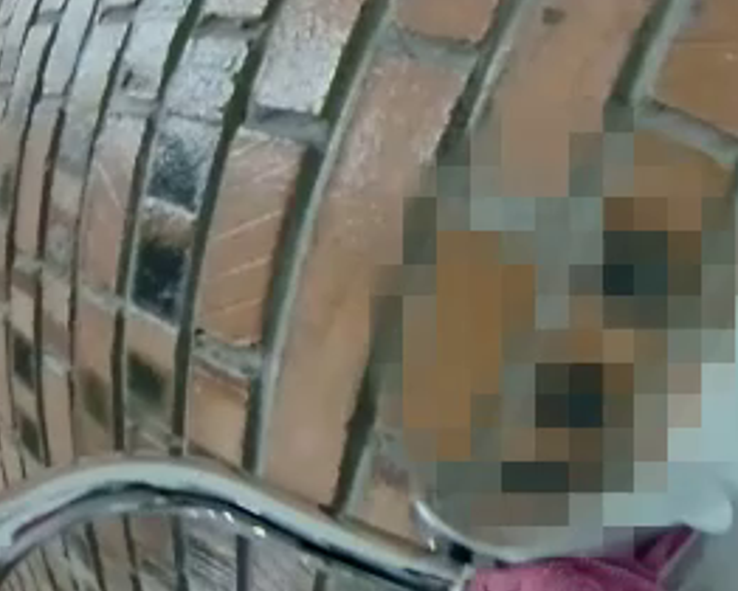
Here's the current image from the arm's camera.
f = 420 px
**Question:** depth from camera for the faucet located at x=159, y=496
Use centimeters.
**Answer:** 16.1 cm

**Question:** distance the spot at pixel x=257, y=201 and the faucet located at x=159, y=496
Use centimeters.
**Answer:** 14.5 cm

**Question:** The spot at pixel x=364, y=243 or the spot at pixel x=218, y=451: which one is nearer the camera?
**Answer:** the spot at pixel x=364, y=243

